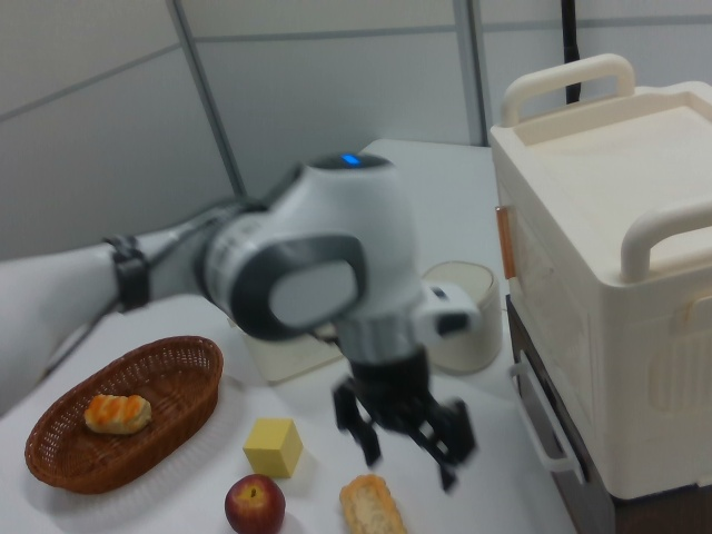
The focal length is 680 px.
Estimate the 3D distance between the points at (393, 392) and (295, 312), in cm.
14.8
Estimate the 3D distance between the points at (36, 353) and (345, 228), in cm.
23.7
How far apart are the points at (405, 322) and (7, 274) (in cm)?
30.7
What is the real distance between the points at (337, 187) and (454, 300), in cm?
15.7
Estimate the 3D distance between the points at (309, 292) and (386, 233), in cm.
8.3
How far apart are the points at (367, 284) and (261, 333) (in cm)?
9.7
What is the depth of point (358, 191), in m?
0.527
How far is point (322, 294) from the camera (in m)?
0.517
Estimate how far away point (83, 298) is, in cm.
53.9
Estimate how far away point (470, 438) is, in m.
0.636
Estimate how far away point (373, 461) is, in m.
0.713
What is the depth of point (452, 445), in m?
0.625
